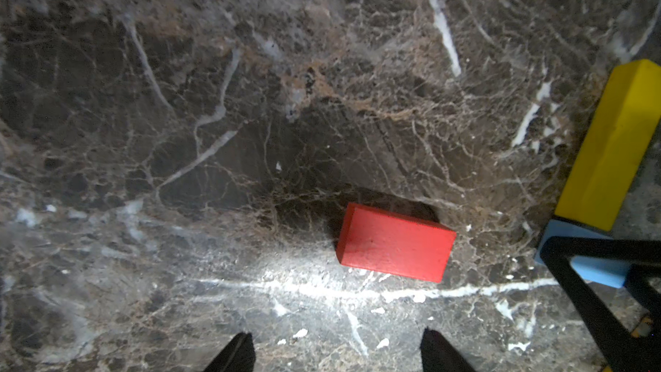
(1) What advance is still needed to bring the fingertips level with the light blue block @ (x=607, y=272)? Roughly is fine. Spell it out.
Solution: six centimetres
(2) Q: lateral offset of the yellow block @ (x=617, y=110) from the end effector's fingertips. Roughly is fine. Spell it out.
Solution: right: sixteen centimetres
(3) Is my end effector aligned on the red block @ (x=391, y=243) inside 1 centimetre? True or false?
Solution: false
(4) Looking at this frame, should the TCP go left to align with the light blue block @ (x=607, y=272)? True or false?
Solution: false
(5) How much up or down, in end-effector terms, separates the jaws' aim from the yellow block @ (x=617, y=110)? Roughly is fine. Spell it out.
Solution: up: seven centimetres
